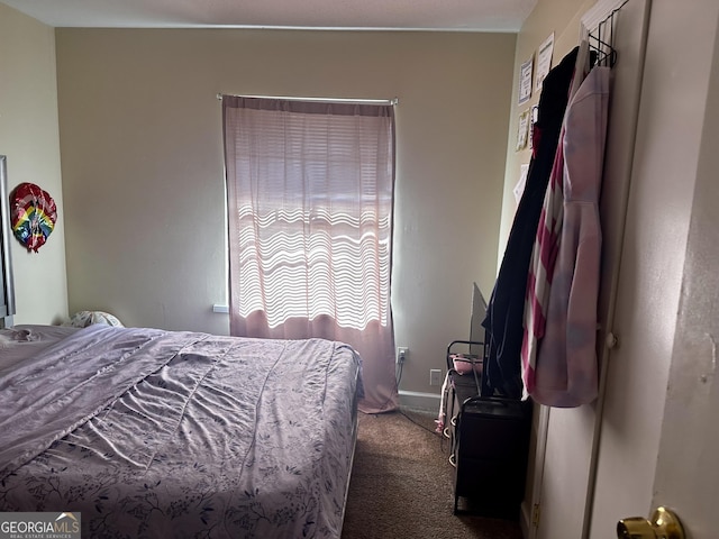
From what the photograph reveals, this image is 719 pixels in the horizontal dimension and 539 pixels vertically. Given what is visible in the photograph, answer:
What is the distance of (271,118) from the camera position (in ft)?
9.70

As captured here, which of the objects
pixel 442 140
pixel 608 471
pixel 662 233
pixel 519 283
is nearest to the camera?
pixel 662 233

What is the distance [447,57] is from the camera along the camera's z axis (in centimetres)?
286

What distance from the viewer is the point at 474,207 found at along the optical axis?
2977 mm

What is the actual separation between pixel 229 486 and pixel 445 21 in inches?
105

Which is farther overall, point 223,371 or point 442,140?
point 442,140

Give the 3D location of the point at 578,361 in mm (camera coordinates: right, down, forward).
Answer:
(607, 254, 1268)

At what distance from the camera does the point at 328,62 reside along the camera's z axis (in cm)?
291

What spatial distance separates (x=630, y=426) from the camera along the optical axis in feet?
3.62

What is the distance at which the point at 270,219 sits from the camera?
306cm

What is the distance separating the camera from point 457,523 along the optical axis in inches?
83.0

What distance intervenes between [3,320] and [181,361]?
4.20 feet

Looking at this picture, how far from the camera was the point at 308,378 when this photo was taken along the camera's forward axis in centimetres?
212

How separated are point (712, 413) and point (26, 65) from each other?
3653 millimetres

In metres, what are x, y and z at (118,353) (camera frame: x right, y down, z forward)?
(-1.25, 0.43, 2.37)

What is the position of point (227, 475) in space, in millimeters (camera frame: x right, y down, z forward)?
(-409, 638, 1413)

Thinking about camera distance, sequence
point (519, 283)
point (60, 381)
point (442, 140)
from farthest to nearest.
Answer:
point (442, 140), point (60, 381), point (519, 283)

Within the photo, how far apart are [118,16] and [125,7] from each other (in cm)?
19

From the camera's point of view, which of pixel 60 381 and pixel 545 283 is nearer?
pixel 545 283

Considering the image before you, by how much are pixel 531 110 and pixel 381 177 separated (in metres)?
1.00

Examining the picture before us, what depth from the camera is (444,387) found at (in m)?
2.70

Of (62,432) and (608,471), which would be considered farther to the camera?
(62,432)

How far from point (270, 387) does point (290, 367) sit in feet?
0.76
